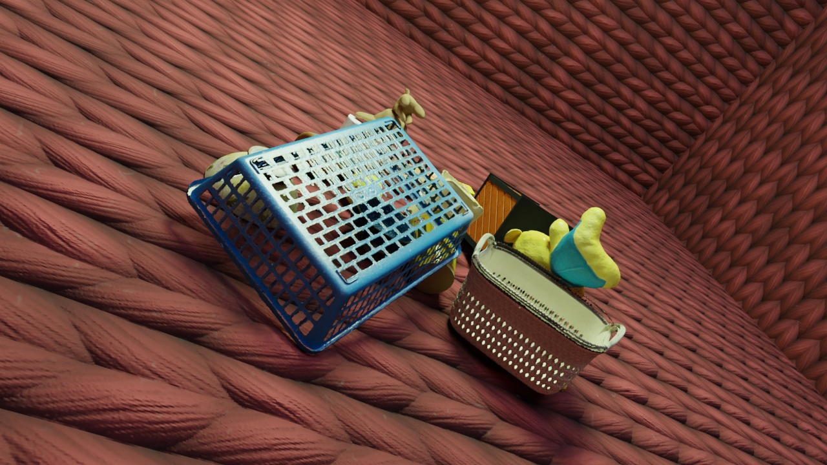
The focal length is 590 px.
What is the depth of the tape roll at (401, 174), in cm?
124.1
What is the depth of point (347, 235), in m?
0.75
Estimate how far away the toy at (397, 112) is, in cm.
124.2
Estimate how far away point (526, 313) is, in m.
0.85
